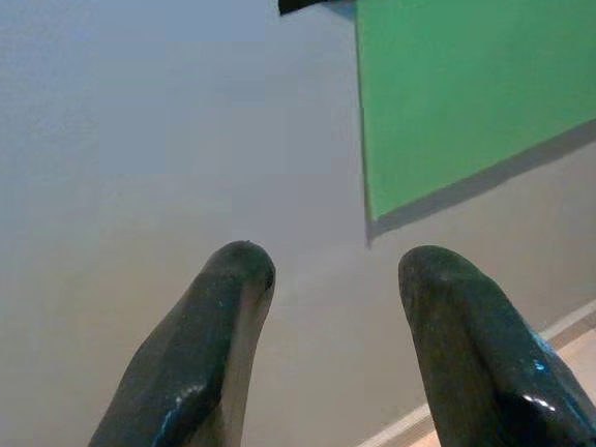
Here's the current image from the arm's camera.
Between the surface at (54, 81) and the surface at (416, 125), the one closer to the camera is the surface at (54, 81).
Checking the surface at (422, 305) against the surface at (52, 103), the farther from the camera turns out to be the surface at (52, 103).
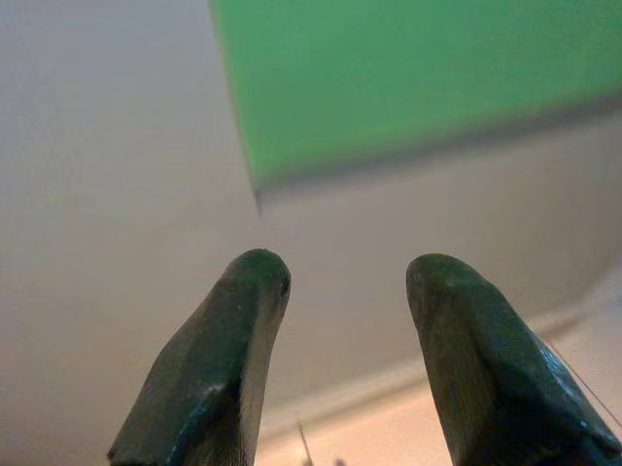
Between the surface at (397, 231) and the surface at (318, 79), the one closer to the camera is the surface at (318, 79).
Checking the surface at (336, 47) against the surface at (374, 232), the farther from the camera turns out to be the surface at (374, 232).
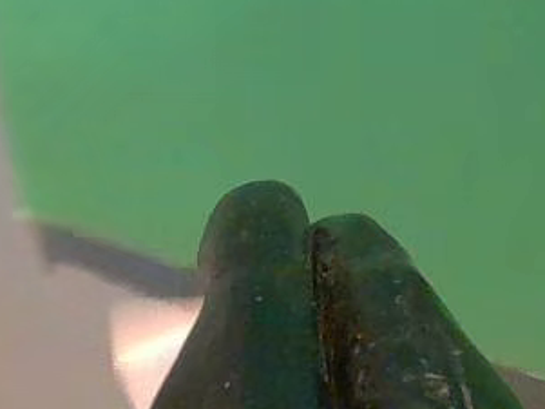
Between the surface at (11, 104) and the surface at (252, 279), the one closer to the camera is the surface at (252, 279).
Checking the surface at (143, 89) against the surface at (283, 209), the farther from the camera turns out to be the surface at (143, 89).
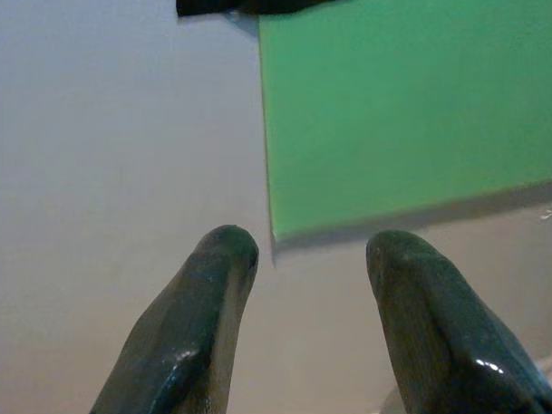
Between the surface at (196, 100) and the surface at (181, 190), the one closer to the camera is the surface at (196, 100).
